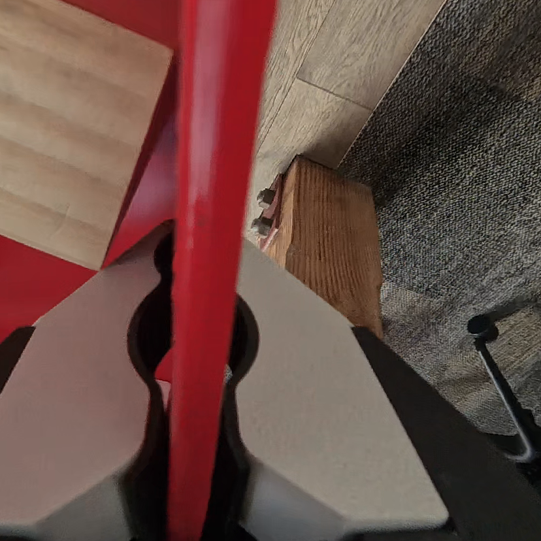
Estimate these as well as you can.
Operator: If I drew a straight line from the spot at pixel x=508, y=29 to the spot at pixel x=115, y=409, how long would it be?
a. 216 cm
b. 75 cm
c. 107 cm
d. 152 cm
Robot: c. 107 cm
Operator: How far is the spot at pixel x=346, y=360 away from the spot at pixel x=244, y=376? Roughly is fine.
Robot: 2 cm
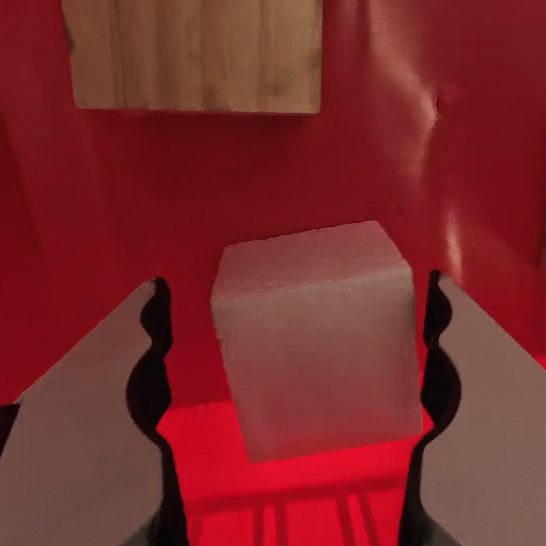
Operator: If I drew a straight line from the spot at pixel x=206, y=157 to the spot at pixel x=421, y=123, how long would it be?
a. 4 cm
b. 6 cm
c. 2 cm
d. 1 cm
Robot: b. 6 cm
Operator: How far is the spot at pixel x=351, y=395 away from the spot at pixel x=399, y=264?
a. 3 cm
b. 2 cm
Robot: a. 3 cm
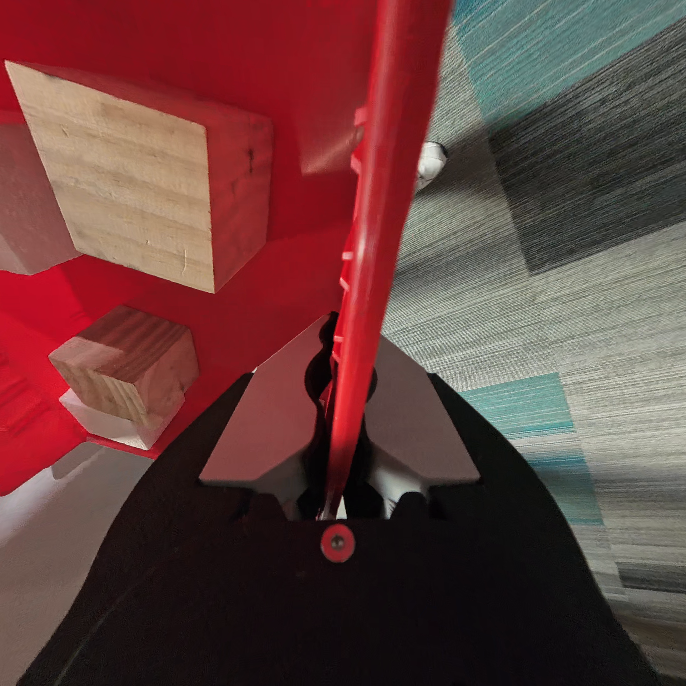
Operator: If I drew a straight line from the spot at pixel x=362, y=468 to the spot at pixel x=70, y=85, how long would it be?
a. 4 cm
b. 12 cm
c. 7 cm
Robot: b. 12 cm
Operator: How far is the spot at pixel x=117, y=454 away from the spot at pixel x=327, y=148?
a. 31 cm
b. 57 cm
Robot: b. 57 cm
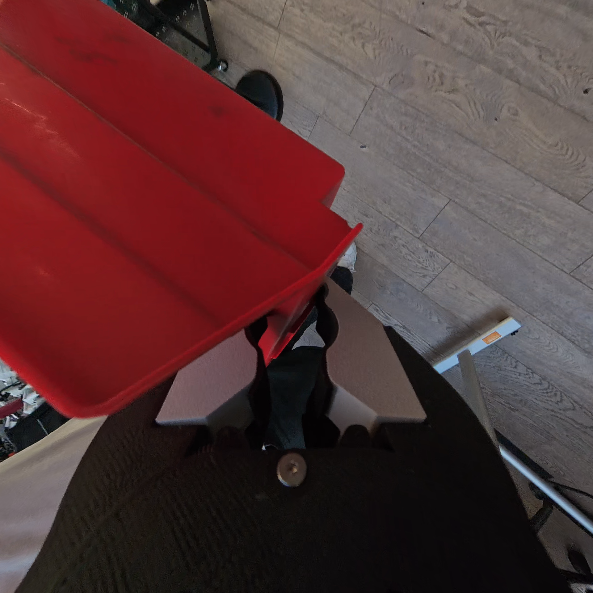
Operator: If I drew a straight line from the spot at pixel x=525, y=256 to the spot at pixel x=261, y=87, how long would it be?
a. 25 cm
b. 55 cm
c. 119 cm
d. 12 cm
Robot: c. 119 cm
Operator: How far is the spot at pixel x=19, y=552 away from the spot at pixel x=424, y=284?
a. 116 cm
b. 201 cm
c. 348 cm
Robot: a. 116 cm
